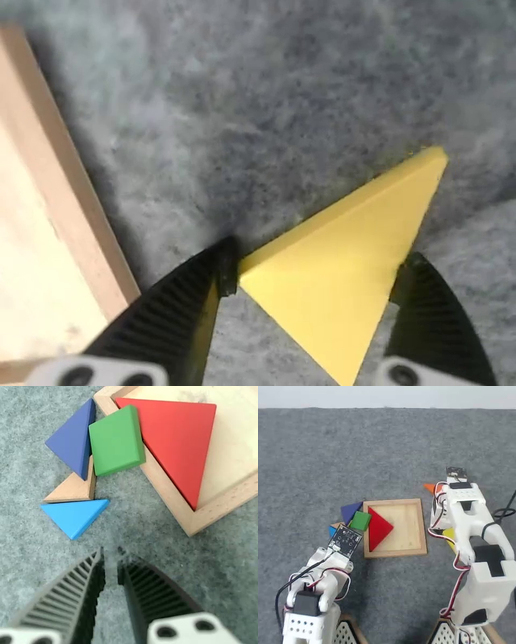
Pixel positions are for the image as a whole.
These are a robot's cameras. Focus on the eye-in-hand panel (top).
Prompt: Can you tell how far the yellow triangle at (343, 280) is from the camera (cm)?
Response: Depth: 11.4 cm.

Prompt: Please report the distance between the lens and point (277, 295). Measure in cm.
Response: Point (277, 295) sits about 11.6 cm away.

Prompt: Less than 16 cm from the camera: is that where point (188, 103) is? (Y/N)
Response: Y.

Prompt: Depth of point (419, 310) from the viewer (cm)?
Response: That's 9.2 cm.

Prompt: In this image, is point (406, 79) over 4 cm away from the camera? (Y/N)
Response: Y.

